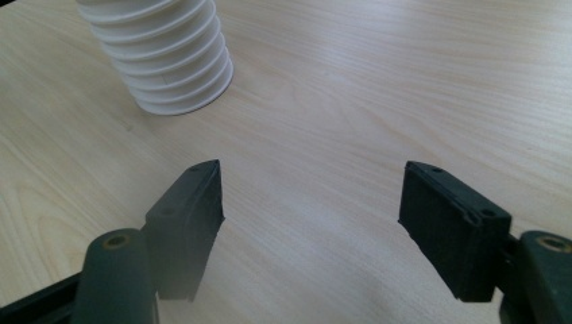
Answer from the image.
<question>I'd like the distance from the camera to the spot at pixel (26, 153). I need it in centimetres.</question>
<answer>22.4 centimetres</answer>
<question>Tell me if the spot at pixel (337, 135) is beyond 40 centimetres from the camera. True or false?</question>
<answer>false</answer>
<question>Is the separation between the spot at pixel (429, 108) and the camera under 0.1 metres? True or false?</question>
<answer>false</answer>
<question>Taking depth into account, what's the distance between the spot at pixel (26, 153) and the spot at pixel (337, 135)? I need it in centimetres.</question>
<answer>23.7 centimetres</answer>
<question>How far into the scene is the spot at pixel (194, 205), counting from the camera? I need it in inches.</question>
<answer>3.0 inches</answer>
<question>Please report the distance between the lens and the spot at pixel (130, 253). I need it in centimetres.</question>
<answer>6.0 centimetres</answer>
